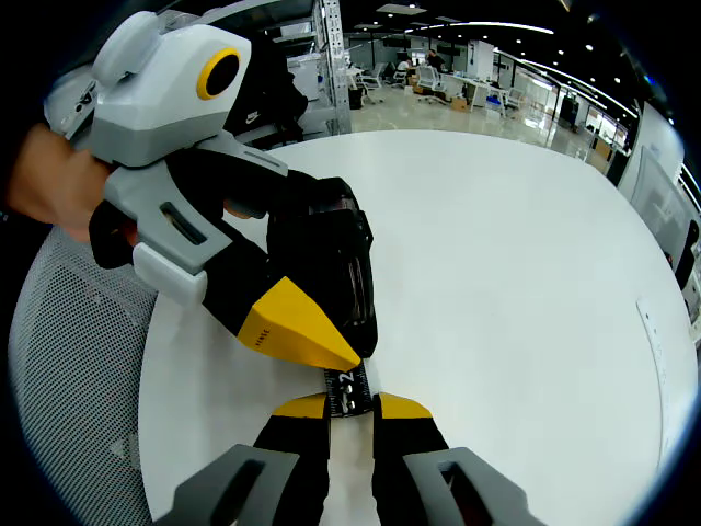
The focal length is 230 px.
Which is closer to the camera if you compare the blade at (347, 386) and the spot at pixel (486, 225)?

the blade at (347, 386)

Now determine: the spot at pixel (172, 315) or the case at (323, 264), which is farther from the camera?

the spot at pixel (172, 315)

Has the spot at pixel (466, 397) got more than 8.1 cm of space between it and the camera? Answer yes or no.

yes

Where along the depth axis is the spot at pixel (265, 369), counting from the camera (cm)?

13.7 cm

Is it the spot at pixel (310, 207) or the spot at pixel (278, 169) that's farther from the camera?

the spot at pixel (278, 169)

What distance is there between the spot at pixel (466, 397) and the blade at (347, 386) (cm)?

7.3 cm

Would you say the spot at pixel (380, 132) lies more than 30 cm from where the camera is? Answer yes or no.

yes

